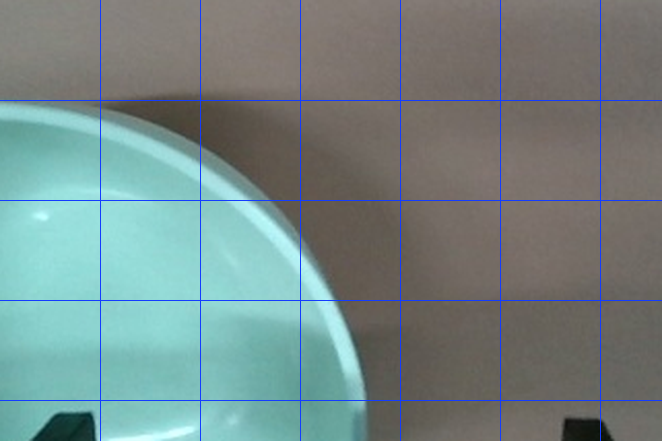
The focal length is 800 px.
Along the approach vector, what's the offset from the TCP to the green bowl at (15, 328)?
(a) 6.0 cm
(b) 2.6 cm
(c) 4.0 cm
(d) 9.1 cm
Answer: (c)
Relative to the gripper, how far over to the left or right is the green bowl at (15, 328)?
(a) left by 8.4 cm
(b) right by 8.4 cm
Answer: (a)
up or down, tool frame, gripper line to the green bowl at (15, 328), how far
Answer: Up by 0.9 cm.
